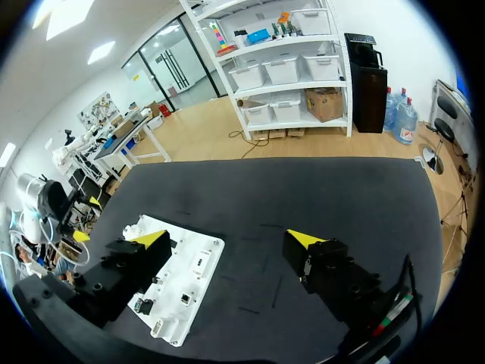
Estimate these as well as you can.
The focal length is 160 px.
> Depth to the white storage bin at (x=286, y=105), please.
129.8 centimetres.
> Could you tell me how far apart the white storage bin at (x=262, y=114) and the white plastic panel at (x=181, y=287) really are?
153.6 centimetres.
